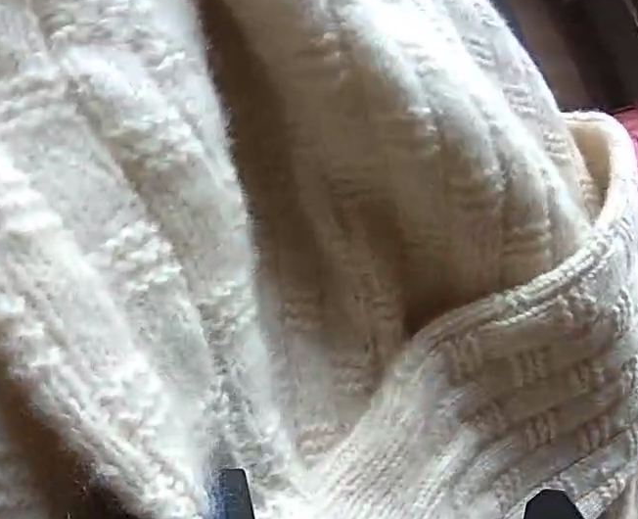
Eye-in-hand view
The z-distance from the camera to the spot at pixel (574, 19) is 2113 mm.
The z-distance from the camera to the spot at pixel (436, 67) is 162 mm.
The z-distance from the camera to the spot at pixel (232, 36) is 150 mm.
